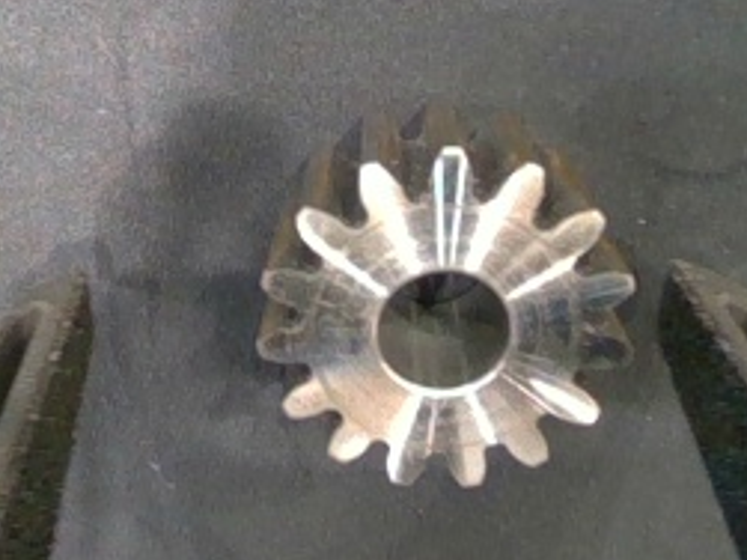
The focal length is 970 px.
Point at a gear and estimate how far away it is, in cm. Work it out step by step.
Pixel: (444, 299)
Edge pixels: (382, 443), (529, 134)
Apparent size = sqrt((529 - 382)^2 + (443 - 134)^2) = 342 px
Real size: about 4.1 cm
Depth = focal length * real size / apparent size = 970 * 4.1 / 342 = 11.6 cm
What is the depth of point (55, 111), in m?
0.123
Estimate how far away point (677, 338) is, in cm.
11.7
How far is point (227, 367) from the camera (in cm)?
13.9
